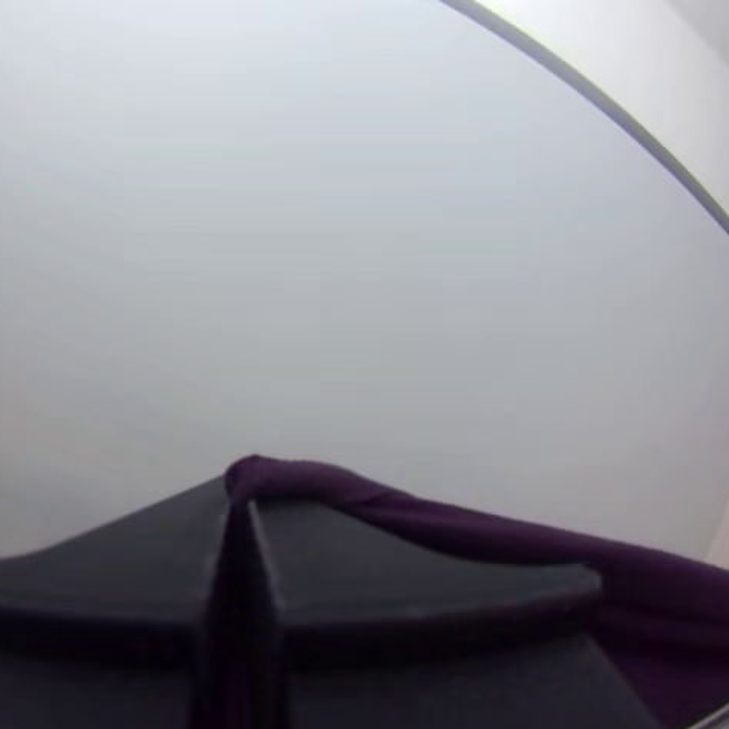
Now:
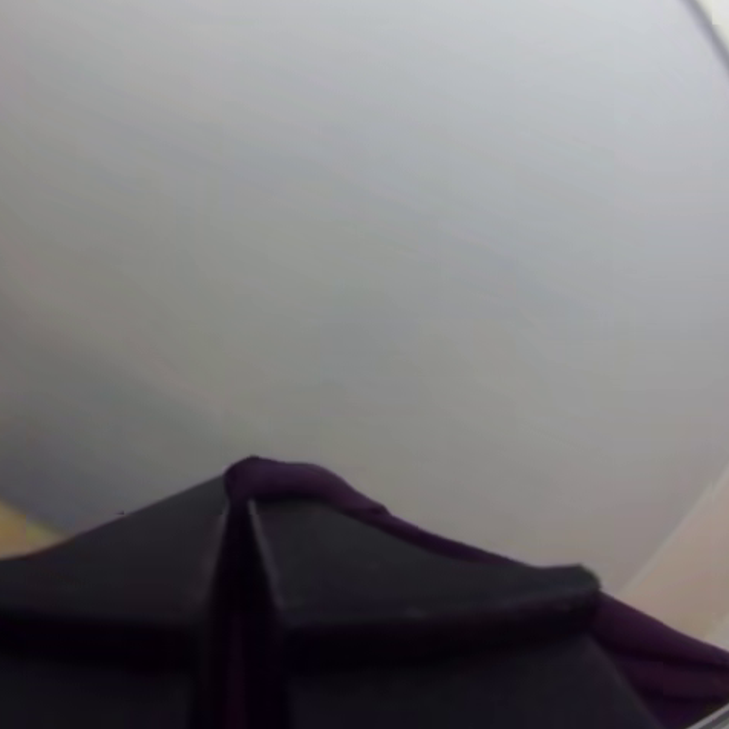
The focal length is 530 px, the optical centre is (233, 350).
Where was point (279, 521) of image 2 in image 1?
on the gripper
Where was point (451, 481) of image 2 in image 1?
hidden
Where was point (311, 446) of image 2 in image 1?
hidden
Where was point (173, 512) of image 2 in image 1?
on the gripper
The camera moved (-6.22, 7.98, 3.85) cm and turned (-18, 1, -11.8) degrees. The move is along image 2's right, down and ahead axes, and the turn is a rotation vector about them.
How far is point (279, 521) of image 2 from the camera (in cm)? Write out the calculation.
Match in image 1: it moves with the camera, so can't triangulate
Depth ≈ 7.3 cm
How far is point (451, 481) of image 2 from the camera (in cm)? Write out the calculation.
Match in image 1: hidden, so can't triangulate
Depth ≈ 76.0 cm
